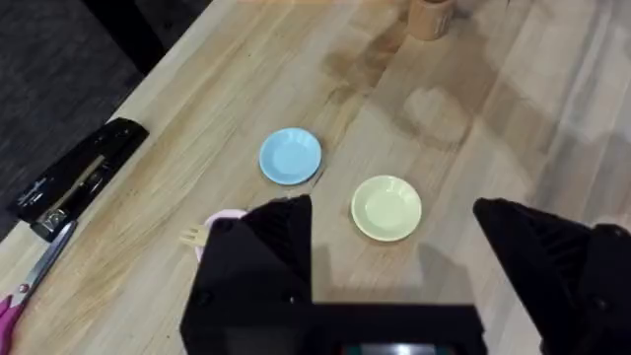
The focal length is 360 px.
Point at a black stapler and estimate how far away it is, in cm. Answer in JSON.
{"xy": [53, 201], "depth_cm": 42.5}
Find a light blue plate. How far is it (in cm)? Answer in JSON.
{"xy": [290, 157], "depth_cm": 45.9}
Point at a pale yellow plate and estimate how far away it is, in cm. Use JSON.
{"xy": [386, 208], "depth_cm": 41.9}
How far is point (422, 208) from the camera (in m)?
0.418
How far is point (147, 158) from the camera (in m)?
0.487
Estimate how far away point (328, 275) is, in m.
0.400
